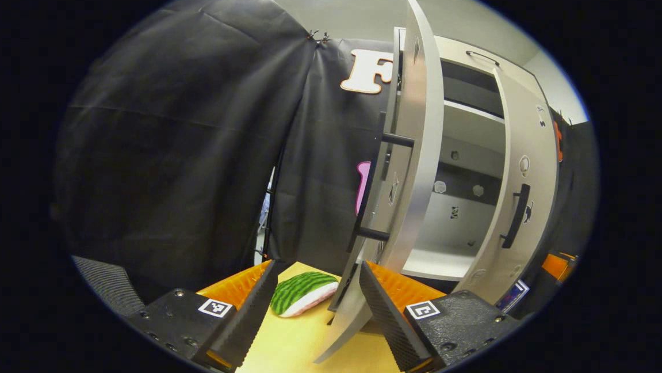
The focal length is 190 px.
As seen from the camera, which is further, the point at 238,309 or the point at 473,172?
the point at 473,172

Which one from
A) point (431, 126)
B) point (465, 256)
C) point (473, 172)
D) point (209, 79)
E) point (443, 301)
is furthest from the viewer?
point (473, 172)

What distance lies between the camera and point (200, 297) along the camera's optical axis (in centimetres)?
5.8

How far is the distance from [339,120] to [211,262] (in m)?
0.769

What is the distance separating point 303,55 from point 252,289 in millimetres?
943

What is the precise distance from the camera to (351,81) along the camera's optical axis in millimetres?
683

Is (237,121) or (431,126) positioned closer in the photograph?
(431,126)

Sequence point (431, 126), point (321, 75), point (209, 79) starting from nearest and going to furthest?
point (431, 126) < point (209, 79) < point (321, 75)

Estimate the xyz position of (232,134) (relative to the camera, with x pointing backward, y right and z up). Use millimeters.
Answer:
(-446, -278, 167)

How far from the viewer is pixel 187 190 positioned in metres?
0.353

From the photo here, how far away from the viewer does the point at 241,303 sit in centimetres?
7.2

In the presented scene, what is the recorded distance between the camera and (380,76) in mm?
647

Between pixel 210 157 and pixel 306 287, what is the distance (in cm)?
50.8

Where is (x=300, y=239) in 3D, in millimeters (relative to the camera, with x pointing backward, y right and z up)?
(-782, -134, -271)

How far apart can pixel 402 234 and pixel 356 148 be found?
24.24 inches

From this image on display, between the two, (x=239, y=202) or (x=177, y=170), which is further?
(x=239, y=202)

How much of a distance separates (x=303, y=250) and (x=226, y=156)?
0.565m

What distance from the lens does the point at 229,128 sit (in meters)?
0.430

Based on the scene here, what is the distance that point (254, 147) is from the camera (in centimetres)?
54.8

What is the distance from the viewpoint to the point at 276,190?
2.368 ft

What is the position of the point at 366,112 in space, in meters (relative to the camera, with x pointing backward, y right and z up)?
(-0.681, 0.145, 0.338)

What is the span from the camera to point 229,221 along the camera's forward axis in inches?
20.22

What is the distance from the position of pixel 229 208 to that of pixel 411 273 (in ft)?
1.765
